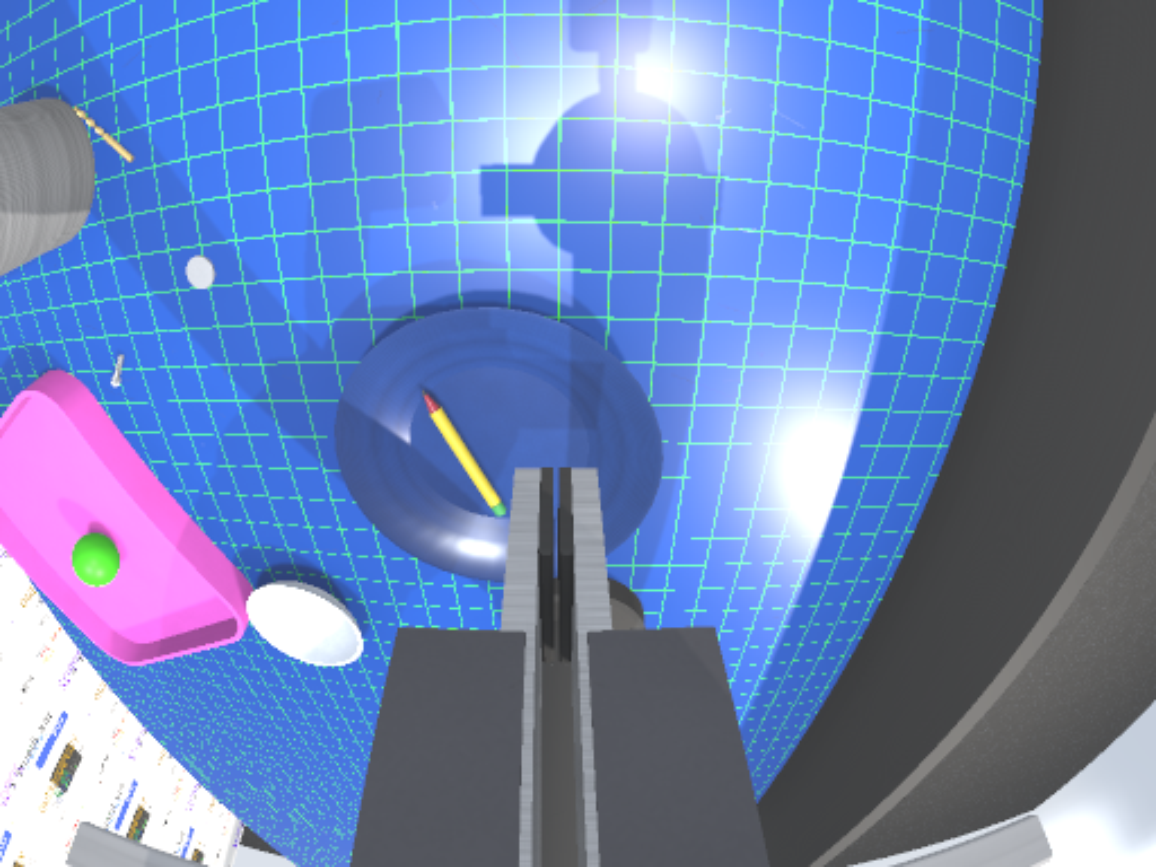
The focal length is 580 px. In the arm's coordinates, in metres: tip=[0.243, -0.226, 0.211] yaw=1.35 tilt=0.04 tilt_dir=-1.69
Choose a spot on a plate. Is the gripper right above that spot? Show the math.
Plate: pixel (504, 425)
Spot straight below the gripper: (572, 239)
Error right in the image ≈ -0.033 m
Error up in the image ≈ -0.096 m
Image right, in the arm's axes = (cos(yaw), sin(yaw)) = (cos(1.35), sin(1.35)) = (0.219, 0.976)
Image up, in the arm's axes = (-sin(yaw), cos(yaw)) = (-0.976, 0.219)
Move = error right × image right + error up × image up = -0.033 × (0.219, 0.976) + (-0.096) × (-0.976, 0.219) = (0.086, -0.053) m
New position = tip + move = (0.243, -0.226) + (0.086, -0.053) = (0.329, -0.279) m
Distance to move = √(0.086² + (-0.053)²) = 0.101 m
Lined up (within 0.02 m)? 0.101 ≥ 0.02, so no
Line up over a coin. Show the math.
Coin: pixel (199, 272)
Spot straight below the gripper: (572, 239)
Error right in the image ≈ -0.193 m
Error up in the image ≈ -0.005 m
Image right, in the arm's axes = (cos(yaw), sin(yaw)) = (cos(1.35), sin(1.35)) = (0.219, 0.976)
Image up, in the arm's axes = (-sin(yaw), cos(yaw)) = (-0.976, 0.219)
Move = error right × image right + error up × image up = -0.193 × (0.219, 0.976) + (-0.005) × (-0.976, 0.219) = (-0.037, -0.189) m
New position = tip + move = (0.243, -0.226) + (-0.037, -0.189) = (0.206, -0.415) m
Distance to move = √((-0.037)² + (-0.189)²) = 0.193 m
Lined up to begin with (within 0.02 m)? 0.193 ≥ 0.02, so no
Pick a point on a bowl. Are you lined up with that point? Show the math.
Bowl: pixel (305, 624)
Spot straight below the gripper: (572, 239)
Error right in the image ≈ -0.199 m
Error up in the image ≈ -0.275 m
Image right, in the arm's axes = (cos(yaw), sin(yaw)) = (cos(1.35), sin(1.35)) = (0.219, 0.976)
Image up, in the arm's axes = (-sin(yaw), cos(yaw)) = (-0.976, 0.219)
Move = error right × image right + error up × image up = -0.199 × (0.219, 0.976) + (-0.275) × (-0.976, 0.219) = (0.225, -0.254) m
New position = tip + move = (0.243, -0.226) + (0.225, -0.254) = (0.468, -0.480) m
Distance to move = √(0.225² + (-0.254)²) = 0.339 m
Lined up (within 0.02 m)? 0.339 ≥ 0.02, so no
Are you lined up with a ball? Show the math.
Ball: pixel (95, 558)
Spot straight below the gripper: (572, 239)
Error right in the image ≈ -0.357 m
Error up in the image ≈ -0.200 m
Image right, in the arm's axes = (cos(yaw), sin(yaw)) = (cos(1.35), sin(1.35)) = (0.219, 0.976)
Image up, in the arm's axes = (-sin(yaw), cos(yaw)) = (-0.976, 0.219)
Move = error right × image right + error up × image up = -0.357 × (0.219, 0.976) + (-0.200) × (-0.976, 0.219) = (0.117, -0.392) m
New position = tip + move = (0.243, -0.226) + (0.117, -0.392) = (0.360, -0.618) m
Distance to move = √(0.117² + (-0.392)²) = 0.409 m
Lined up (within 0.02 m)? 0.409 ≥ 0.02, so no
